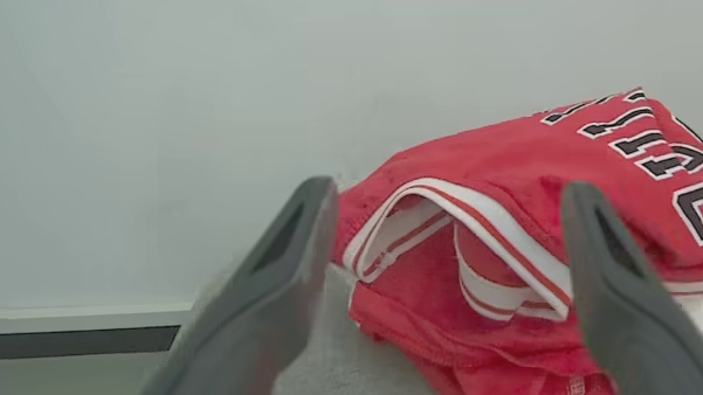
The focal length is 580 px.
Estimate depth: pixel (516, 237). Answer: 220 mm
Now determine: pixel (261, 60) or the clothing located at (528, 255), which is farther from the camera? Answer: pixel (261, 60)
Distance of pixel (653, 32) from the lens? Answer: 612 mm
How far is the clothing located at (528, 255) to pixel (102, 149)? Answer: 528 mm
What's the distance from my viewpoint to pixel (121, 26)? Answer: 568 mm
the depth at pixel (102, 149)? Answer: 632 mm
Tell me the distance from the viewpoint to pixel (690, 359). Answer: 67 mm
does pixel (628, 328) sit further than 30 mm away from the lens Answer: yes
